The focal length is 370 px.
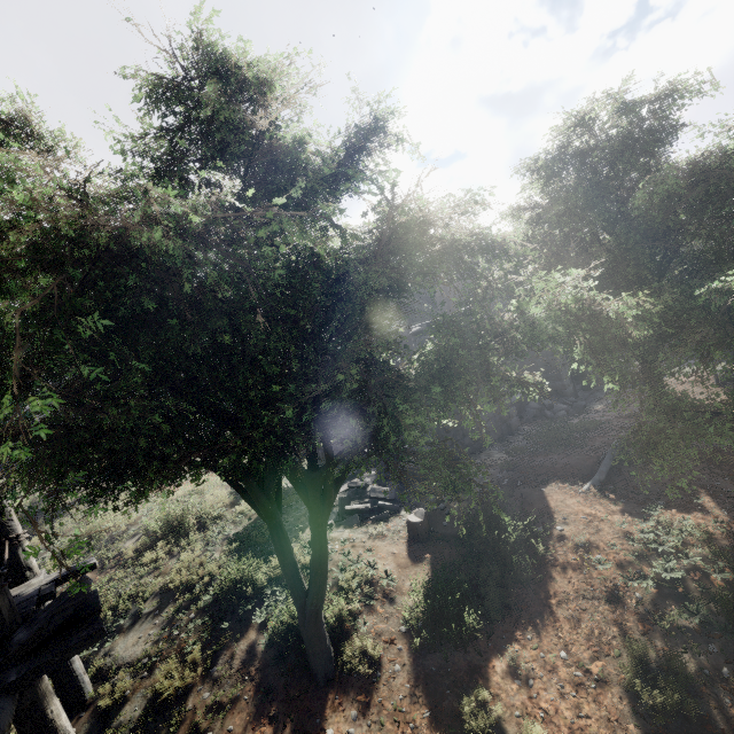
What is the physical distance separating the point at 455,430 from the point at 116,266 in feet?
37.0

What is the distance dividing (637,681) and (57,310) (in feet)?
25.1

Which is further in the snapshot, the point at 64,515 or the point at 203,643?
the point at 64,515

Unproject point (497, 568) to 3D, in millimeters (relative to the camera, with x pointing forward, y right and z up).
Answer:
(7047, 2499, -3865)

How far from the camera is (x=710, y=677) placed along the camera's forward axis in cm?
493

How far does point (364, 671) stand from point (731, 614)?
5582 millimetres

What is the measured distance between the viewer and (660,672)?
5.13m

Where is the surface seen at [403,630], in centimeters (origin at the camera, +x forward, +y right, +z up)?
(649, 64, -465)

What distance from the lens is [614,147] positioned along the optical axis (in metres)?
6.86

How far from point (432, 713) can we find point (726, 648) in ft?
13.9

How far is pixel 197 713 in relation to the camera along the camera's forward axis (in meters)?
5.97

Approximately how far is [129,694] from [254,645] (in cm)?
228

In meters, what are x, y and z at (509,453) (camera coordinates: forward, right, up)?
(11.14, 4.33, -2.63)

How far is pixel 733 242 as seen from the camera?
8.68 m

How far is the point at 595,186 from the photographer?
7777 mm

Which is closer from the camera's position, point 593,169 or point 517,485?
point 593,169

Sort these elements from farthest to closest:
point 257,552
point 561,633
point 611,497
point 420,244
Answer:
1. point 257,552
2. point 611,497
3. point 561,633
4. point 420,244

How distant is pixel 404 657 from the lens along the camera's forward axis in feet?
19.9

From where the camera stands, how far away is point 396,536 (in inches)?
358

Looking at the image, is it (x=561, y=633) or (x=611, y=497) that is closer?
(x=561, y=633)

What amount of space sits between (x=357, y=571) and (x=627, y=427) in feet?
31.9

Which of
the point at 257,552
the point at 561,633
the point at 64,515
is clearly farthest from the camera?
the point at 64,515

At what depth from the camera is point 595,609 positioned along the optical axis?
20.3 feet
